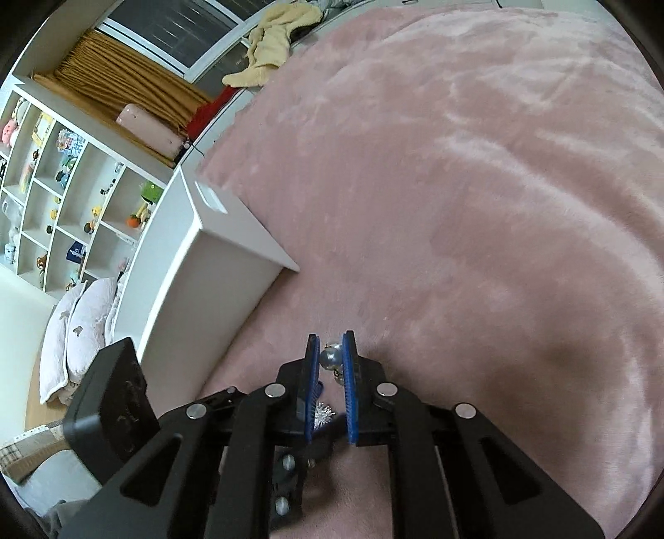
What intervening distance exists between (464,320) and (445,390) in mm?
37

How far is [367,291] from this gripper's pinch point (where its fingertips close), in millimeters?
47

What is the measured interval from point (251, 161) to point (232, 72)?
202.6 cm

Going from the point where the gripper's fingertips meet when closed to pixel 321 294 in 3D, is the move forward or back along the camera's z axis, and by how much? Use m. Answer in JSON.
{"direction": "forward", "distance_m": 0.058}

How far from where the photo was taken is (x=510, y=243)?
0.110 m

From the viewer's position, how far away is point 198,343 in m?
0.212

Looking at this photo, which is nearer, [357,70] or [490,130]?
[490,130]

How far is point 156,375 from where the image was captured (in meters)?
0.194

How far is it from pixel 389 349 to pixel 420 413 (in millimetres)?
73

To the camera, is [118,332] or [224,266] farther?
[118,332]

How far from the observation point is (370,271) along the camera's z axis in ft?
0.544

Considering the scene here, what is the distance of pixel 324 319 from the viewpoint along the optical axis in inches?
6.98

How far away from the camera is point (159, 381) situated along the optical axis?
202 millimetres

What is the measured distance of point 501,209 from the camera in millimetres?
119

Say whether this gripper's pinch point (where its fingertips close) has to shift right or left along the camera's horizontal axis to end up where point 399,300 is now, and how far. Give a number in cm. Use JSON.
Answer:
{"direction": "right", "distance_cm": 3.8}

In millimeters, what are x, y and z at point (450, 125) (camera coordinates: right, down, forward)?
(97, -124, 167)

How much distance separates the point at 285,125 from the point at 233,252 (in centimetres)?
26.8

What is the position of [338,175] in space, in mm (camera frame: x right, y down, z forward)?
(6, -92, 223)

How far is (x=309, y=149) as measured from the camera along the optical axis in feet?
0.891

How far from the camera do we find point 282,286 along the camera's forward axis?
8.73 inches

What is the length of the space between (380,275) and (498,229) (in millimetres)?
79

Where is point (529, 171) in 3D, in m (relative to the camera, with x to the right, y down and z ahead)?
(0.122, -0.065, 0.113)

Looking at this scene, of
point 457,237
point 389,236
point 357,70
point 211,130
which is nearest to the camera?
point 457,237

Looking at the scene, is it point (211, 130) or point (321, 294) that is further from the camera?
point (211, 130)

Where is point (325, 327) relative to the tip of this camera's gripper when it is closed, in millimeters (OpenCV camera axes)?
(-6, 0, 45)

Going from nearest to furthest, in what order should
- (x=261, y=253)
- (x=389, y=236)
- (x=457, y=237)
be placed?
(x=457, y=237)
(x=389, y=236)
(x=261, y=253)

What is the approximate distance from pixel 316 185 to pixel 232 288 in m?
0.126
